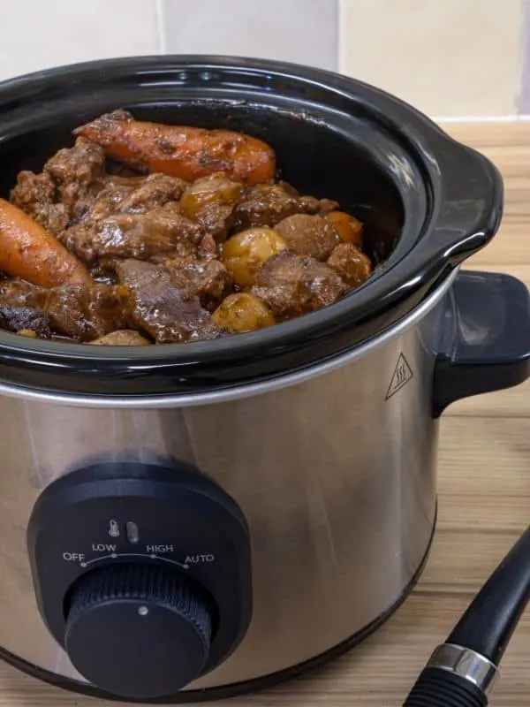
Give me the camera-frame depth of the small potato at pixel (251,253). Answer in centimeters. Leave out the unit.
56.0
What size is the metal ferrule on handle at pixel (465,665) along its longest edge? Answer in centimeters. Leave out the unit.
2.3
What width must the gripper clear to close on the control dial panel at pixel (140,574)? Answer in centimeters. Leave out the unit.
7.9
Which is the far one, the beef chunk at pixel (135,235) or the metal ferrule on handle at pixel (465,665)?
beef chunk
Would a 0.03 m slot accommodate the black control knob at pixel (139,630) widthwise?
no
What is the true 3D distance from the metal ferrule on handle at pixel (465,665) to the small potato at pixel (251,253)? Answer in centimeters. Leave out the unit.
18.9
